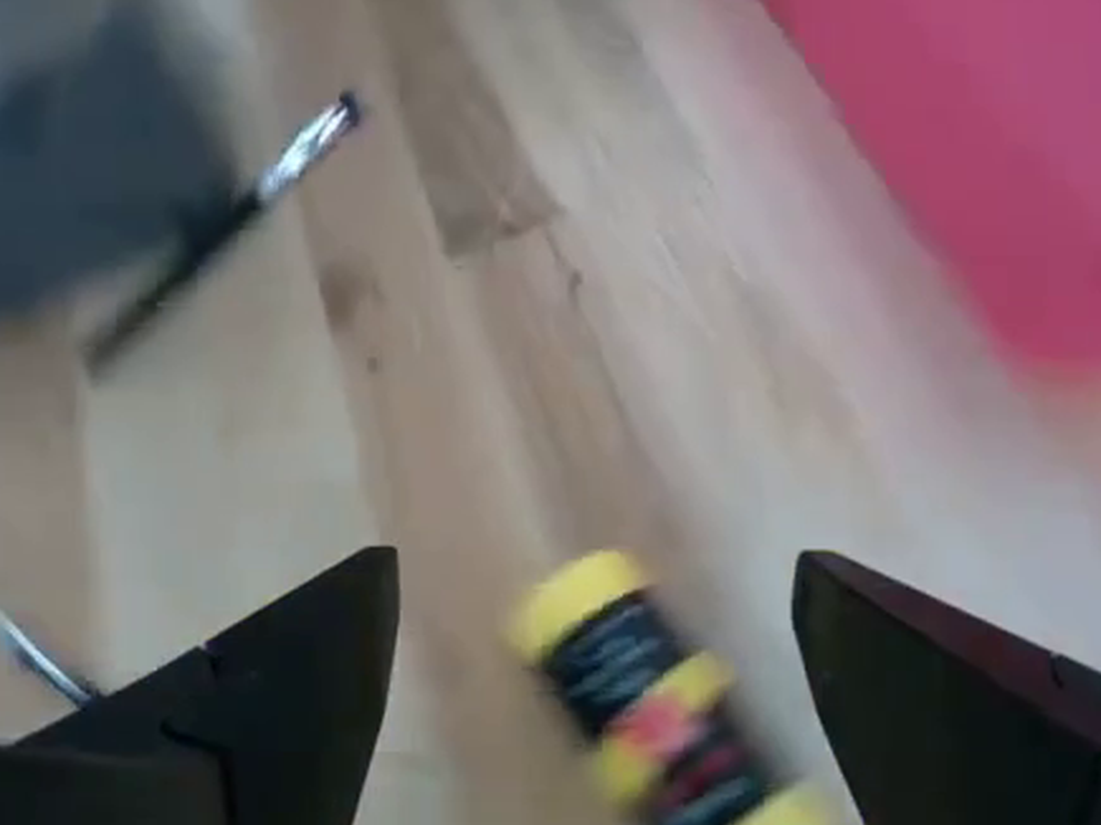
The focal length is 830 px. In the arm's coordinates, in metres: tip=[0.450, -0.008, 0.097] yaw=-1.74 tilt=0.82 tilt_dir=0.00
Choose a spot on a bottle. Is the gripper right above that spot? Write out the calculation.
Bottle: pixel (661, 717)
Going straight down, the gripper lands at: (636, 685)
Error right in the image ≈ 0.005 m
Error up in the image ≈ -0.007 m
Image right, in the arm's axes = (cos(yaw), sin(yaw)) = (cos(-1.74), sin(-1.74)) = (-0.168, -0.986)
Image up, in the arm's axes = (-sin(yaw), cos(yaw)) = (0.986, -0.168)
Move = error right × image right + error up × image up = 0.005 × (-0.168, -0.986) + (-0.007) × (0.986, -0.168) = (-0.008, -0.004) m
Goal = tip + move = (0.450, -0.008) + (-0.008, -0.004) = (0.442, -0.012) m
Distance to move = √((-0.008)² + (-0.004)²) = 0.009 m
Lined up (within 0.02 m)? 0.009 < 0.02, so yes
